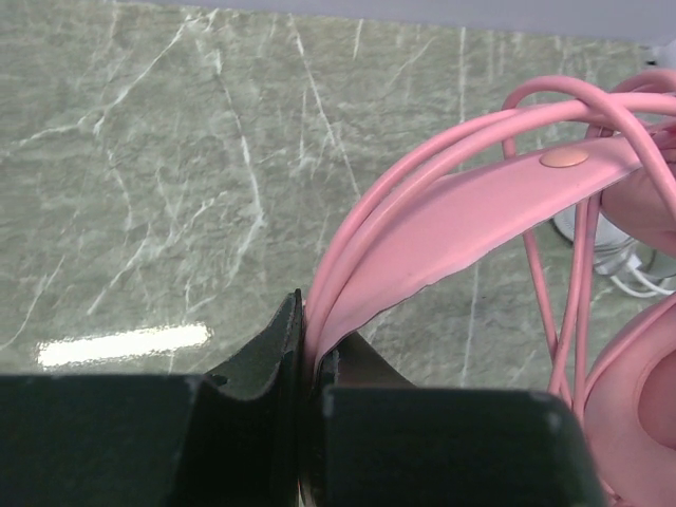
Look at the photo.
The 3D distance between the point at (538,35) and the point at (268,287) comes to 21.5 inches.
By my estimate, the point at (20,208) is 14.6 inches from the camera.
The estimated depth of the point at (268,287) from the camera is 16.1 inches.
The camera sees the point at (438,36) at a depth of 21.7 inches.
The point at (19,76) appears at a camera distance of 15.7 inches.
The distance separating the point at (438,36) and the point at (19,76) is roughly 19.2 inches.
